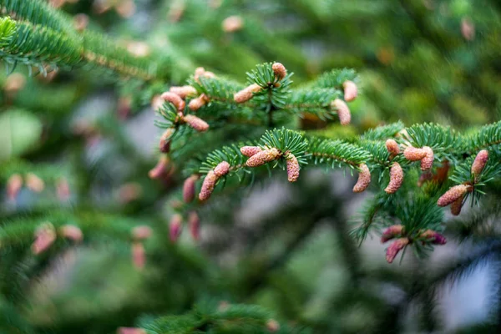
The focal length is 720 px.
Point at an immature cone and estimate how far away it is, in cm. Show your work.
Location: (263, 157)
Edge pixels: (245, 164), (279, 151)
Size in pixels = √((279 − 245)² + (164 − 151)²) = 36 px
Physical size ≈ 2.1 cm
Depth = focal length × physical size ÷ size in pixels = 720 × 2.1 ÷ 36 = 42.0 cm
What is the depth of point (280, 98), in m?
0.469
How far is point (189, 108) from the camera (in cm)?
46.6
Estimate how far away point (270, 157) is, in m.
0.425
